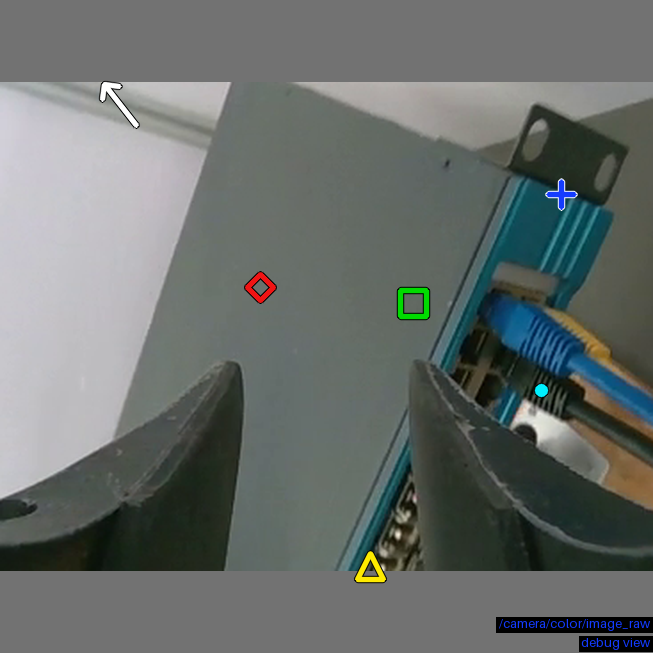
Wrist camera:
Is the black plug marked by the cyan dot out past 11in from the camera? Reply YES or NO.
NO.

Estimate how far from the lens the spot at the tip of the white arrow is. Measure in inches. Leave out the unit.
29.9

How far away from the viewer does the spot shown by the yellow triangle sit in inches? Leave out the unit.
9.4

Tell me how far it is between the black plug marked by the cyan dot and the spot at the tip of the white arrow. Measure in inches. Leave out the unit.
27.5

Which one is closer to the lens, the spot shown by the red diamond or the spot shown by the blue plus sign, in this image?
spot shown by the blue plus sign

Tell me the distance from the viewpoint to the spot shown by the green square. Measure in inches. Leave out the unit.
9.0

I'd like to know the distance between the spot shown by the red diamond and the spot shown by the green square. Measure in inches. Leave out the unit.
4.9

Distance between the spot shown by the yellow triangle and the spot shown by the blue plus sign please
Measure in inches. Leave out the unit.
5.4

